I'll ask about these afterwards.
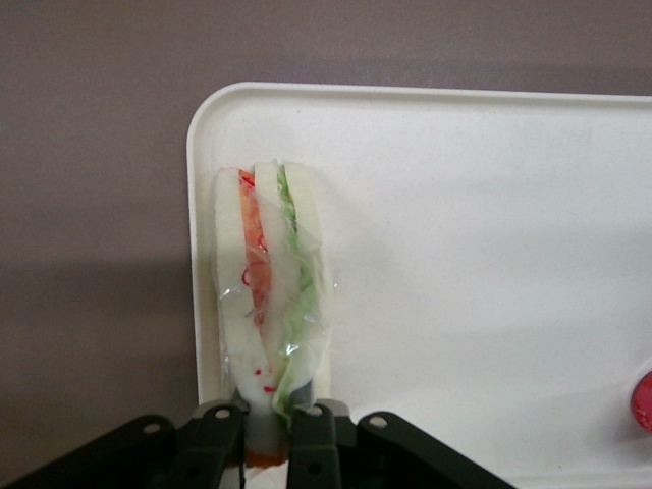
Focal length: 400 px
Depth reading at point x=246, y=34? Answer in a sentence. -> The depth at point x=246, y=34 is 21.4 cm.
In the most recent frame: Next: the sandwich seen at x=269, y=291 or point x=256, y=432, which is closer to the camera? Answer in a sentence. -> Of the sandwich seen at x=269, y=291 and point x=256, y=432, nearest the camera position is point x=256, y=432.
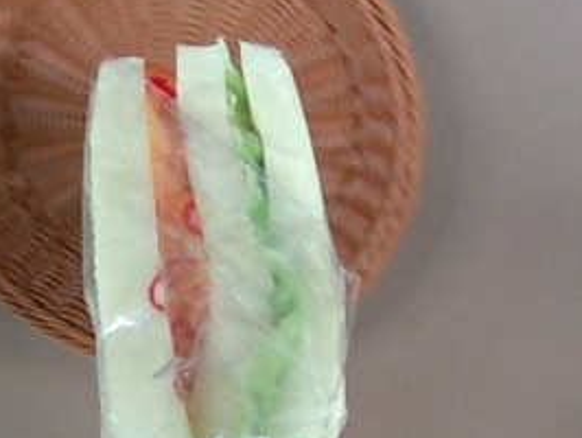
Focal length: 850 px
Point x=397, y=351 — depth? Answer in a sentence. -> Relative to the camera, point x=397, y=351 sits at a depth of 56.9 cm.
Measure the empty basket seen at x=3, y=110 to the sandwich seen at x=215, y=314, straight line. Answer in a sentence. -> In the real scene, the empty basket seen at x=3, y=110 and the sandwich seen at x=215, y=314 are separated by 42.8 cm, point to point.
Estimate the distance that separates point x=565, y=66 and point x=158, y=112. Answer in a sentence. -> As the crow flies, point x=565, y=66 to point x=158, y=112 is 39.5 cm.
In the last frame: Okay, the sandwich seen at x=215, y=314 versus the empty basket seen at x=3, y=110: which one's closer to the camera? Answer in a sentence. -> Comparing the sandwich seen at x=215, y=314 with the empty basket seen at x=3, y=110, the nearer to the camera is the sandwich.
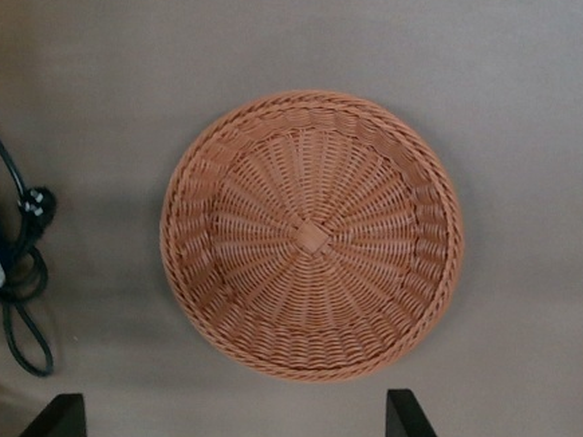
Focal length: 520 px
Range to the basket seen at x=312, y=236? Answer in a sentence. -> Relative to the camera, the basket seen at x=312, y=236 sits at a depth of 54.8 cm.
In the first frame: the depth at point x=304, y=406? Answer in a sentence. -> Relative to the camera, point x=304, y=406 sits at a depth of 12.4 cm.
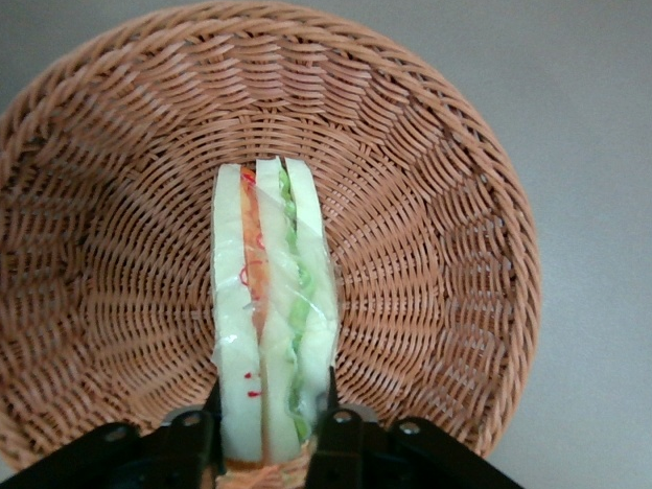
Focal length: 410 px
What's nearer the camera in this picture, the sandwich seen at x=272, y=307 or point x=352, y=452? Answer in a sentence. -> In this photo, of the sandwich seen at x=272, y=307 and point x=352, y=452, the one closer to the camera is point x=352, y=452.
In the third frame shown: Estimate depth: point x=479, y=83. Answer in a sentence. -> The range from the camera to point x=479, y=83 is 50.7 cm.
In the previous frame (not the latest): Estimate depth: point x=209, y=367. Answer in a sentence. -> Seen from the camera, point x=209, y=367 lies at a depth of 61.3 cm.
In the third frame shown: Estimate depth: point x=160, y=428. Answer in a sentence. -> Point x=160, y=428 sits 64.1 cm from the camera.
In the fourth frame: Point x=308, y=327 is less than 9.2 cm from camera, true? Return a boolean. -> false
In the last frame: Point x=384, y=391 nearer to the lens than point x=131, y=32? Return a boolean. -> false
